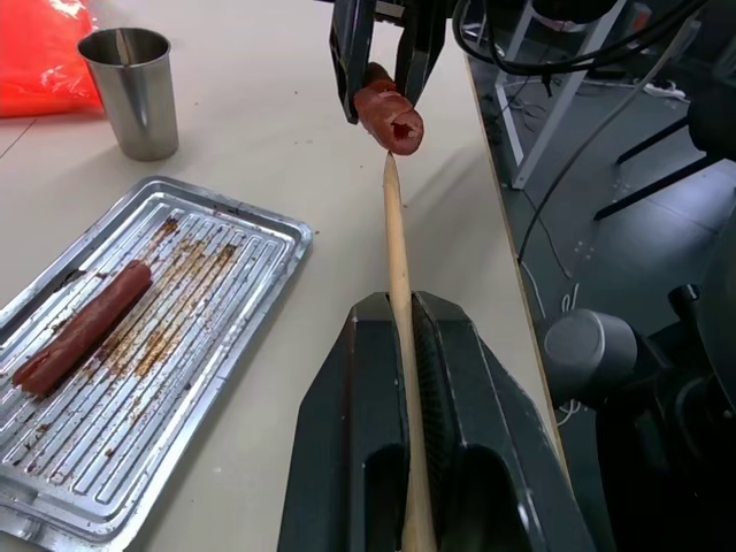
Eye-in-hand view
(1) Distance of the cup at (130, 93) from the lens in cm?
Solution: 32.6
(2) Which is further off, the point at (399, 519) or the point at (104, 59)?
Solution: point at (104, 59)
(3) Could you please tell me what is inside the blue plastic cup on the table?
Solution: The cup is silver metal, not blue plastic; it holds a wooden stick.
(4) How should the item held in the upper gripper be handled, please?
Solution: Grip it gently so it doesn't get squashed or torn.
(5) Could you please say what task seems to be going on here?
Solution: Putting a sausage onto a wooden skewer.
